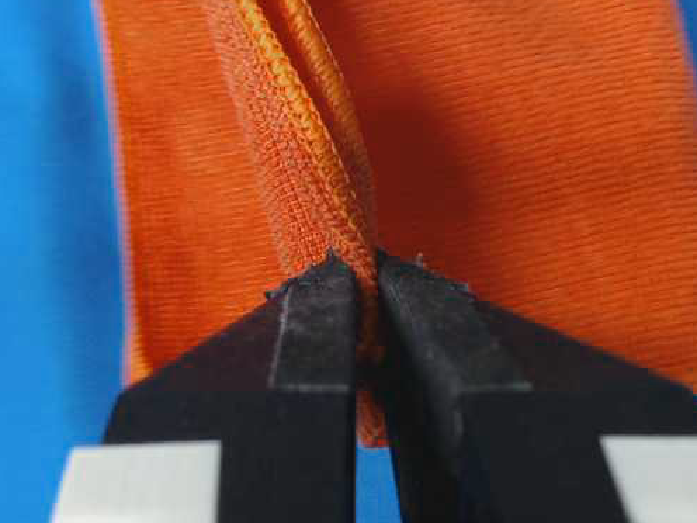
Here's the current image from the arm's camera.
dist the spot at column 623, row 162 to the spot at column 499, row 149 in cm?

Approximately 2.8 centimetres.

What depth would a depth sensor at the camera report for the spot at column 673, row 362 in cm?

Approximately 20.2 centimetres.

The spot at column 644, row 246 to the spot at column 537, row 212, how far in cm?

Approximately 2.4 centimetres.

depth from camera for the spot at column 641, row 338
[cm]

Approximately 20.3 centimetres.

